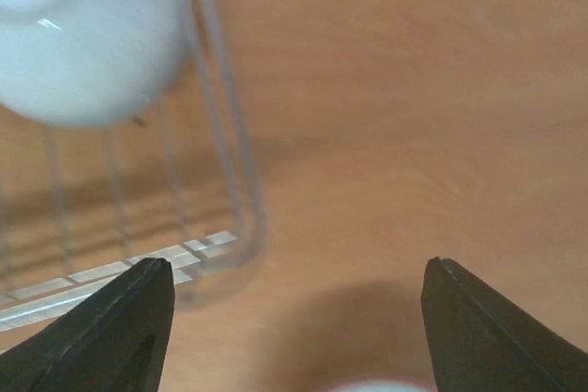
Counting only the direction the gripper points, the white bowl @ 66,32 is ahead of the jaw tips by 11.1 cm.
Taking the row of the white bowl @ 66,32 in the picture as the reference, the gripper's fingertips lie below it.
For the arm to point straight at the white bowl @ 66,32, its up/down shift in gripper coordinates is 3.2 cm up.
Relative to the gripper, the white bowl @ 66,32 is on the left.
